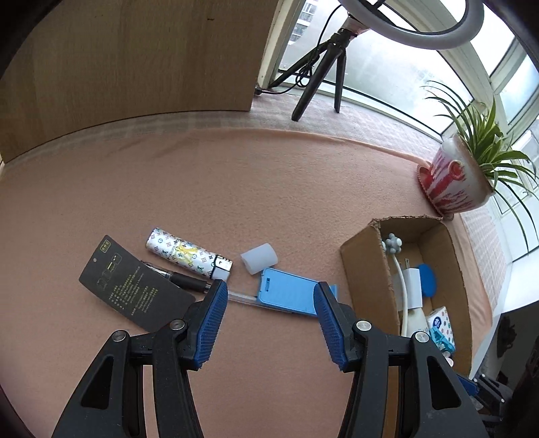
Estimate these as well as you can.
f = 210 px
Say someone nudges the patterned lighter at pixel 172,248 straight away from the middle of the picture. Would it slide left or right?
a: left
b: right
a
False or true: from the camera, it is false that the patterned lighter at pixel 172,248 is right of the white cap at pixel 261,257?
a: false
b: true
b
